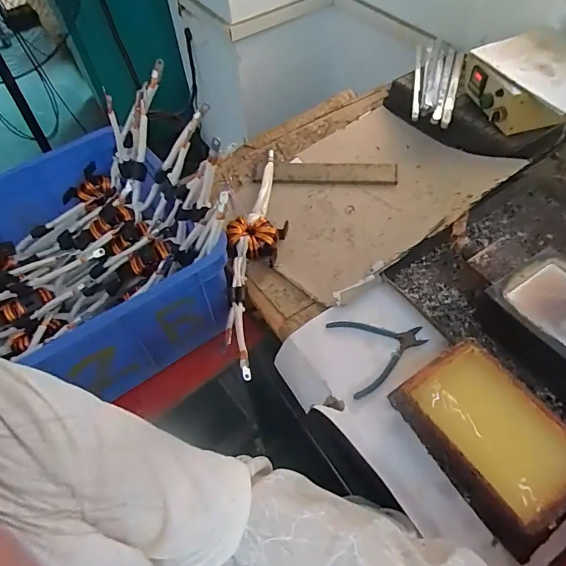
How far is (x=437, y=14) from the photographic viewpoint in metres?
1.199

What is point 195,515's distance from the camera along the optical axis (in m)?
0.283

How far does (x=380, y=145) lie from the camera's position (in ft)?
3.157

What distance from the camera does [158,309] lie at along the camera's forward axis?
65.9cm

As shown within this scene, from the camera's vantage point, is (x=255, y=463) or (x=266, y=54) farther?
(x=266, y=54)

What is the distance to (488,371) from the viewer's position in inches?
21.77

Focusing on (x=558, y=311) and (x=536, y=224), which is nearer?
(x=558, y=311)

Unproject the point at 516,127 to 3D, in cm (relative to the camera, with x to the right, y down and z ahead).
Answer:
(45.9, -30.6, 84.4)

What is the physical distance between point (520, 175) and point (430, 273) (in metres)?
0.304

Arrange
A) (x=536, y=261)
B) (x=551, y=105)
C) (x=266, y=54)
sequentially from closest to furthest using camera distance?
(x=536, y=261) < (x=551, y=105) < (x=266, y=54)

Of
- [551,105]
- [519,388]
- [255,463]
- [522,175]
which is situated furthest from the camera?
[522,175]

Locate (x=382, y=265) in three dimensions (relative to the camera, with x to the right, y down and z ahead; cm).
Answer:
(16.4, -2.9, 71.1)

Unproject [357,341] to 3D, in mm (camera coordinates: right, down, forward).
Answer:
(115, 90, 661)

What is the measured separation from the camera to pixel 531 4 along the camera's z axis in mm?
897

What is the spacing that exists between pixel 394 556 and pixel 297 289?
47.8 centimetres

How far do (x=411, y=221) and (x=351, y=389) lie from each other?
0.360 metres

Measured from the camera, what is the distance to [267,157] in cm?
94.2

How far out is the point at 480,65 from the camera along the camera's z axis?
87.2 cm

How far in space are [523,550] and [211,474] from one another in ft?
1.338

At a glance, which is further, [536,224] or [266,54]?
[266,54]

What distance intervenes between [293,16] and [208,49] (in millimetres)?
347

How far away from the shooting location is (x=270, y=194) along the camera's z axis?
0.901 metres

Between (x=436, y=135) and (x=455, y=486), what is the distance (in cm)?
70.4
